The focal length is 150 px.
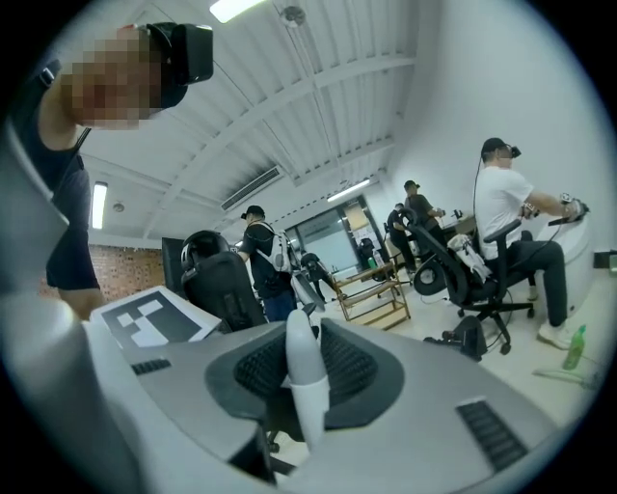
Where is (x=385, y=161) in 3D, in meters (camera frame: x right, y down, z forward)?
(2.111, -2.281, 3.368)

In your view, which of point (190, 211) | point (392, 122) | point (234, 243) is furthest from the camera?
point (234, 243)

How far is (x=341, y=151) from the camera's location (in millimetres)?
2686

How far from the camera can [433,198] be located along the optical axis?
6.990 ft

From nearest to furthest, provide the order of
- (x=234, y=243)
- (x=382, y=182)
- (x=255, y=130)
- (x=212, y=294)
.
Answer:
1. (x=212, y=294)
2. (x=255, y=130)
3. (x=382, y=182)
4. (x=234, y=243)

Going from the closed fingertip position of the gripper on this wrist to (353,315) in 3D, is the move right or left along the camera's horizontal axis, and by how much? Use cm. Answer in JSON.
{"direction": "right", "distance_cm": 68.6}

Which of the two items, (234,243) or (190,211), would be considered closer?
(190,211)

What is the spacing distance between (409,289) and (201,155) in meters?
3.791

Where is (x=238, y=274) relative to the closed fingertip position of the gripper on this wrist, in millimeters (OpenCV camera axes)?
(-258, 59, 416)

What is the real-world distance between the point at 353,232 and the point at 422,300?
292.4cm

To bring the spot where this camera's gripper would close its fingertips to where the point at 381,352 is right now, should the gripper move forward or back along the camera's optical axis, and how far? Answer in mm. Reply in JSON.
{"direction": "back", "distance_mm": 47}

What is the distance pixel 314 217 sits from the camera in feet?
14.655

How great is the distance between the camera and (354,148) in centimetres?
266.0

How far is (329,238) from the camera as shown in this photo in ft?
14.429

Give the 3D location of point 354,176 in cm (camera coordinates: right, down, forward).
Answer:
(130.1, -193.1, 372.7)

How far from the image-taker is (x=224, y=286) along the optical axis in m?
0.559

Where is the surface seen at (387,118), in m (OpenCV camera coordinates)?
(1.473, -2.358, 1.980)

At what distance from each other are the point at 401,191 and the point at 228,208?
411.9cm

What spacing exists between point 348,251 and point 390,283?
9.205 ft

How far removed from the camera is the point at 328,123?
194.6cm

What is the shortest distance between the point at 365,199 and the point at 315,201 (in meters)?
1.521

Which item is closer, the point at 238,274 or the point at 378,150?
the point at 238,274

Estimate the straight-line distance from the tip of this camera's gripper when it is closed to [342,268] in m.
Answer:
4.393

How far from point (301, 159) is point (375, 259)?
2.287m

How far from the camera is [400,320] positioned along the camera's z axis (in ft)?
4.371

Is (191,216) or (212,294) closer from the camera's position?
(212,294)

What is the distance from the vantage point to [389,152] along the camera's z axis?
288.7cm
